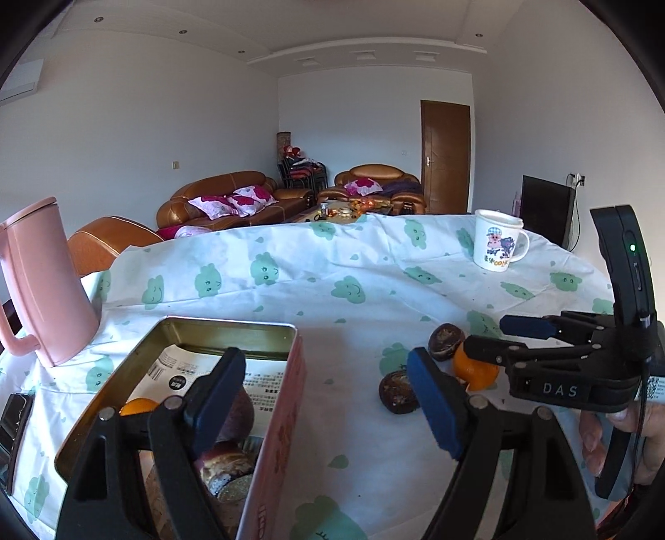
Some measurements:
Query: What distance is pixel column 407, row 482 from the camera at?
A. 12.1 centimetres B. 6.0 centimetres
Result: A
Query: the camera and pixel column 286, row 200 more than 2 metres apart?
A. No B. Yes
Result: B
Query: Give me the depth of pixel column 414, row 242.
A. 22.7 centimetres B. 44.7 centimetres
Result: B
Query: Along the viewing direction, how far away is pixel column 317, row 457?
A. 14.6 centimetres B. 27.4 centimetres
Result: A
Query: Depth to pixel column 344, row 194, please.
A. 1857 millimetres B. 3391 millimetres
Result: B
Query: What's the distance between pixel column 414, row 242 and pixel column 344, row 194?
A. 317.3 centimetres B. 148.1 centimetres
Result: A
